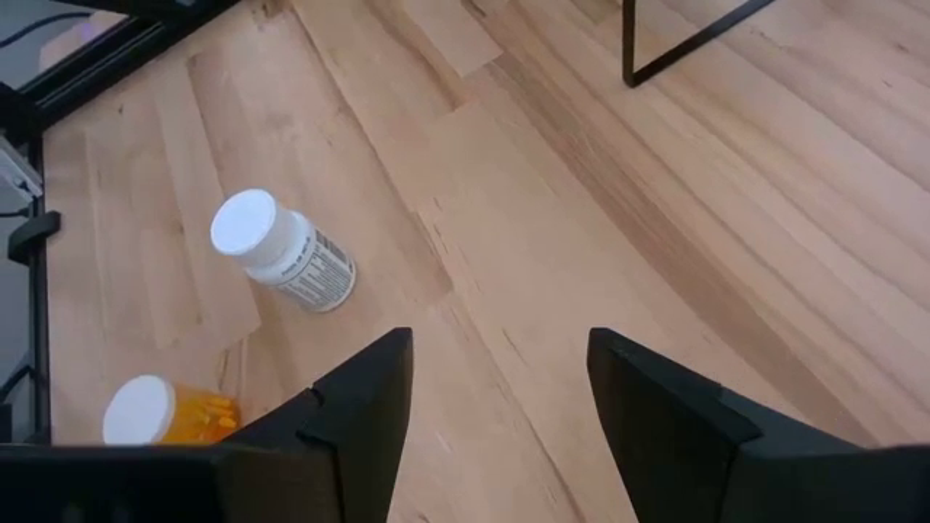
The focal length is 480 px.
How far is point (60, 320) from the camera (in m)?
0.420
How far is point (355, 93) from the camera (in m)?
0.427
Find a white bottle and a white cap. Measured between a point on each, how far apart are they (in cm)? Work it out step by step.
White bottle: at (263, 234), depth ≈ 26.3 cm
White cap: at (140, 411), depth ≈ 27.2 cm
Gap in the image plane ≈ 12.7 cm
Depth gap = 27.2 - 26.3 = 0.9 cm
Straight-line distance = sqrt(gap in the image plane^2 + depth gap^2) = sqrt(12.7^2 + 0.9^2) = 12.7 cm
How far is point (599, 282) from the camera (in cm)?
29.5
